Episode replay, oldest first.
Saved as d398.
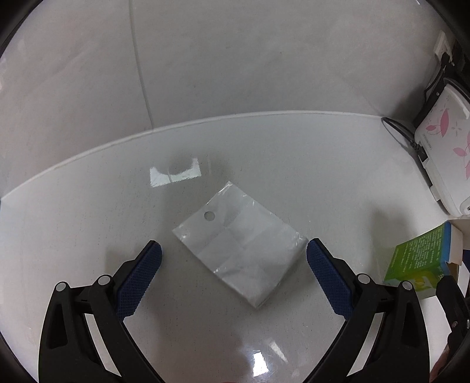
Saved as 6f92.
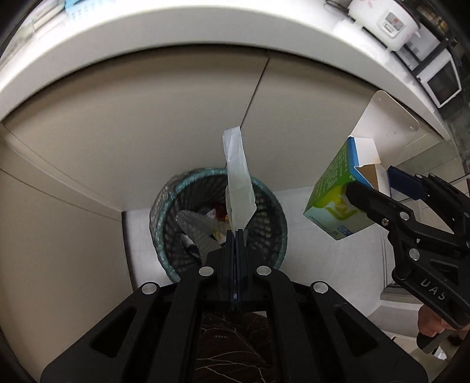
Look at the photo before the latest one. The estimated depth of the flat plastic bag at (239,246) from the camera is 11.9 centimeters.
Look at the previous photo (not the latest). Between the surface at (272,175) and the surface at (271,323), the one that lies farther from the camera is the surface at (272,175).
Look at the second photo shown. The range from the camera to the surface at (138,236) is 76.7 centimeters.
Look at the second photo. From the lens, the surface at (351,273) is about 92.2 centimeters away.
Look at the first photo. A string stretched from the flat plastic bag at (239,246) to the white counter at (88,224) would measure 12.5 centimeters.
